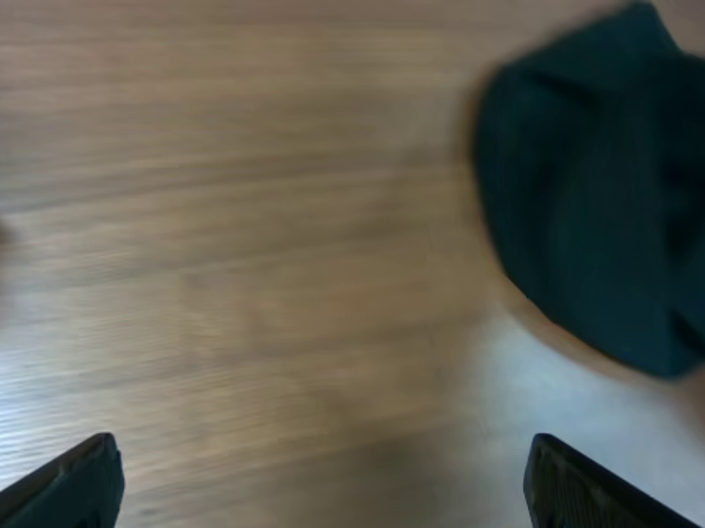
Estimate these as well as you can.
1. How much should the end effector move right or left, up or down, and forward or back to get to the dark fabric @ (649,146)?
[1] right 0.198 m, then up 0.011 m, then forward 0.243 m [2] left 0.198 m, then up 0.011 m, then forward 0.243 m
[1] right 0.198 m, then up 0.011 m, then forward 0.243 m
